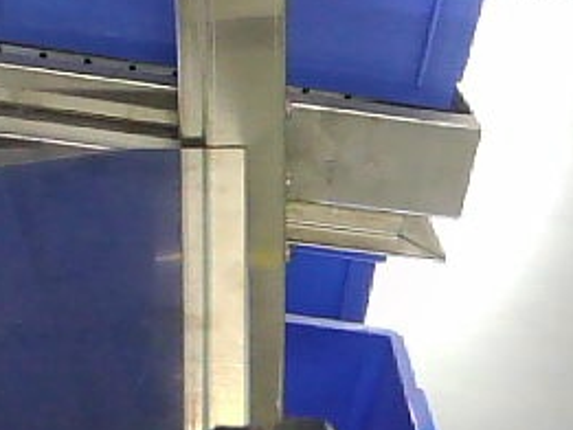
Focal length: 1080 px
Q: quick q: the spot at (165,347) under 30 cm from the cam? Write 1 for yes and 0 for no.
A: 0
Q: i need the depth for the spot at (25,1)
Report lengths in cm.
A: 71.2
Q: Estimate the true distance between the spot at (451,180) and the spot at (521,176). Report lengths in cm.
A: 199.0
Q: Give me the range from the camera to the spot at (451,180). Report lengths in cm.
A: 72.8
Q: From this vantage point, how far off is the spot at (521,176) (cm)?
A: 266.2
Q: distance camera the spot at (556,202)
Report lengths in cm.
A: 251.9
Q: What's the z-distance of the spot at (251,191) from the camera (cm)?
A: 66.1
